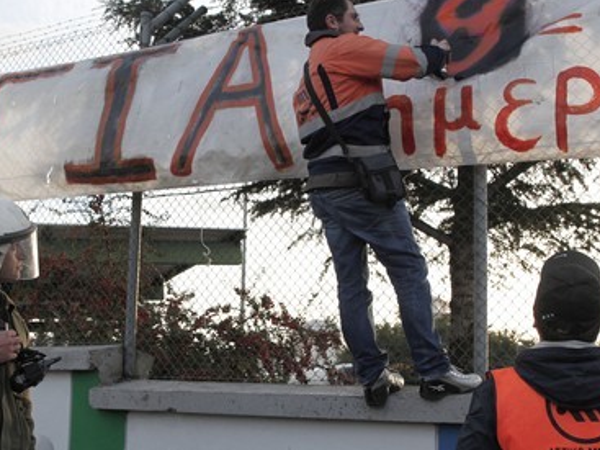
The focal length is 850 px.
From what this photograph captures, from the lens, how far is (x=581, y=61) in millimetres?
3944

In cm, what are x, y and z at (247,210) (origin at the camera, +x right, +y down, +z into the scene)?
(-32, -9, 520)

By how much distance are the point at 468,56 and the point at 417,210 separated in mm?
3233

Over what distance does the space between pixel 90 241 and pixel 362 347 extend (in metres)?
3.53

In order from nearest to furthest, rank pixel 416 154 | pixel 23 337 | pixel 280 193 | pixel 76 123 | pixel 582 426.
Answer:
pixel 582 426 → pixel 23 337 → pixel 416 154 → pixel 76 123 → pixel 280 193

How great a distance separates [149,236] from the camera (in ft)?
20.0

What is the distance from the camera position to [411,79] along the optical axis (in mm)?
4087

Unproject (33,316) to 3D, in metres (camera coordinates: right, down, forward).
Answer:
(-2.13, 0.73, 6.61)

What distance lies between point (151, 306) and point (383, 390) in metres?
2.49

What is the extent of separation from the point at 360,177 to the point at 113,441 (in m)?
2.12

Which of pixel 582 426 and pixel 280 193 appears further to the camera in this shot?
pixel 280 193

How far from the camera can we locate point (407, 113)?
13.8ft

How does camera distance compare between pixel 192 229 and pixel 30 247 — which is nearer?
pixel 30 247

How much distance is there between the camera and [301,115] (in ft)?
13.3

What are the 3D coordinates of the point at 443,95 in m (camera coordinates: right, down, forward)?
(0.68, -0.61, 4.15)

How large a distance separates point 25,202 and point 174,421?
6.53 ft

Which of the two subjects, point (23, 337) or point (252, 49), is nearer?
point (23, 337)

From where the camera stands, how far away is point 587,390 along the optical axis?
246 cm

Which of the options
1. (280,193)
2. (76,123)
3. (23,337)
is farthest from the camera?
(280,193)

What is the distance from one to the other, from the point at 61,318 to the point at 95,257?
0.59 m

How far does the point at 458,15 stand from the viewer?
167 inches

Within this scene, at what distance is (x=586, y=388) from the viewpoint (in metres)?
2.47

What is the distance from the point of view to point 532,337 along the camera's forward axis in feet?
13.9
